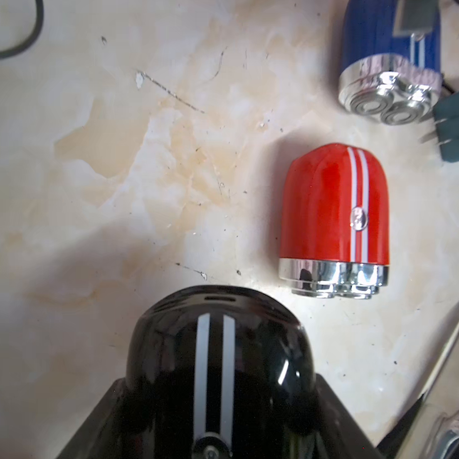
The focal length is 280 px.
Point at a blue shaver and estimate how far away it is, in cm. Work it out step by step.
Position in the image: (390, 78)
Edge pixels: (341, 62), (440, 62)
Size in the image = 440 − 341 = 99 px
Real size ≈ 5.0 cm
Distance = focal length × real size / size in the image = 280 × 5.0 / 99 = 14.1 cm
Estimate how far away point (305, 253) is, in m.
0.126
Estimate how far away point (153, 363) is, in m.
0.075
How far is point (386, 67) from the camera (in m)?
0.138
